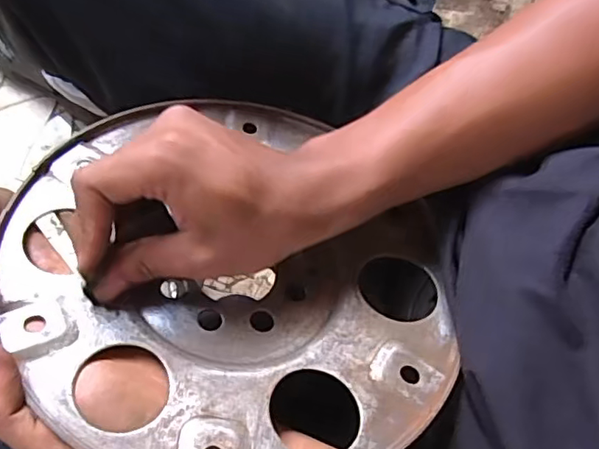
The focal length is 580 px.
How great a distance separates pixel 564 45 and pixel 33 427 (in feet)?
1.11

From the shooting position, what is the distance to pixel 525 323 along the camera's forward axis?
0.993 ft

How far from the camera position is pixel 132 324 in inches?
11.87

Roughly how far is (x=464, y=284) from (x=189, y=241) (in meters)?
0.15

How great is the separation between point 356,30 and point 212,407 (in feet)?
0.85

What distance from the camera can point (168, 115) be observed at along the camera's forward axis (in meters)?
0.30

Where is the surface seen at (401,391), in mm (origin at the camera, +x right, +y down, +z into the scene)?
(53, 89, 308)

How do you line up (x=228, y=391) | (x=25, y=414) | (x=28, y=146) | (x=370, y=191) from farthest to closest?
(x=28, y=146), (x=370, y=191), (x=228, y=391), (x=25, y=414)

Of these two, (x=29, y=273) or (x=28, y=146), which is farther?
(x=28, y=146)

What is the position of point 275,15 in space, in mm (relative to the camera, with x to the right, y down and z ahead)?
(-17, -130, 386)

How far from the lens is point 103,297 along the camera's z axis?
0.973 ft

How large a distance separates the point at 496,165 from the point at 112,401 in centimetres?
25.5

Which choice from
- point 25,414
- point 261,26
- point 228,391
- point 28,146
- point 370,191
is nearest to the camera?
point 25,414

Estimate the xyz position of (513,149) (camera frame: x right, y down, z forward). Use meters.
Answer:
(0.122, -0.042, 0.361)

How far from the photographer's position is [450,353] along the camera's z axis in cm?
32.8

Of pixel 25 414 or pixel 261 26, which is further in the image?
pixel 261 26

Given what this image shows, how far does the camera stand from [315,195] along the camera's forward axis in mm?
306

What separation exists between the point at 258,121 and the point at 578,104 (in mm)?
195

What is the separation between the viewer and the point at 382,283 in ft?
1.25

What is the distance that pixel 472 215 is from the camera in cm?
34.6

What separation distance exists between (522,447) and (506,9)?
83.7 cm

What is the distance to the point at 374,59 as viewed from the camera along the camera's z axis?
0.41m
